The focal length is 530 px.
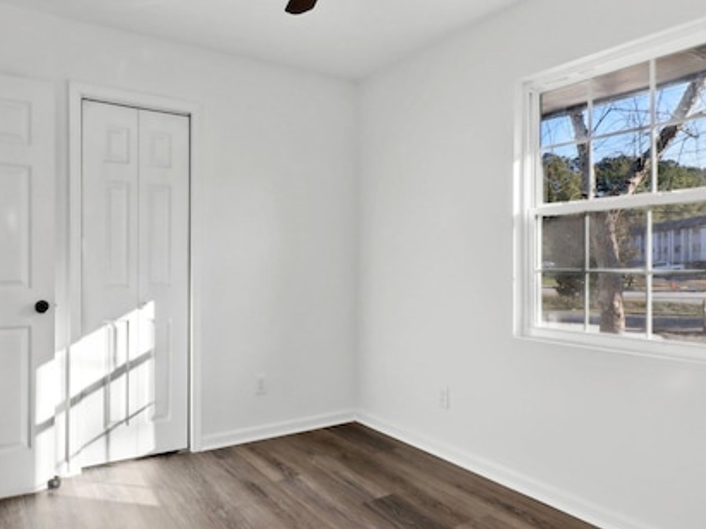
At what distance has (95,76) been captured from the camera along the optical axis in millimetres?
2935

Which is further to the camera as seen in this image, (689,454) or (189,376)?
(189,376)

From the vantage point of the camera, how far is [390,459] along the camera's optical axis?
10.8ft

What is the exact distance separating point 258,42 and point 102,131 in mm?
1099

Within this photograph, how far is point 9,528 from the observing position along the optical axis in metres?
2.23

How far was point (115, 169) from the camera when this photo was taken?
301cm

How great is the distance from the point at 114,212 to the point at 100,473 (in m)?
1.50

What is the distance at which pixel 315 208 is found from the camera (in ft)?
12.7

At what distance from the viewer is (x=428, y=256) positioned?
138 inches

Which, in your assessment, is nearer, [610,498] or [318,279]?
[610,498]

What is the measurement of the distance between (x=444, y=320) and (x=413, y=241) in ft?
1.87

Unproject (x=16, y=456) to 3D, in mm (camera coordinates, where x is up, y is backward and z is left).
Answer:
(-982, -2537, 1728)

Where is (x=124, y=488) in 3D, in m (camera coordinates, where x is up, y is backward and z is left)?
(-1.19, -2.69, 1.22)

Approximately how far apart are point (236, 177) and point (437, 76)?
1420mm

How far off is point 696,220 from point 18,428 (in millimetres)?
3301

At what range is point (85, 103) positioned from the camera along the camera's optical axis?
115 inches

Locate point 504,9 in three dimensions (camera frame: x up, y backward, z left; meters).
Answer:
(1.37, -3.04, -0.79)

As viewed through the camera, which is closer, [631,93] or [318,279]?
[631,93]

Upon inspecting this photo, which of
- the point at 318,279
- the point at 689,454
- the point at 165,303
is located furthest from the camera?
the point at 318,279

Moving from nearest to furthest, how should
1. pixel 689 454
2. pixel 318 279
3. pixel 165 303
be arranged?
1. pixel 689 454
2. pixel 165 303
3. pixel 318 279

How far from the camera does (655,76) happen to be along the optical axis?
2.58 meters

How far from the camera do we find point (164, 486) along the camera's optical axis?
2.74 m

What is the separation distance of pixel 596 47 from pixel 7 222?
9.73ft
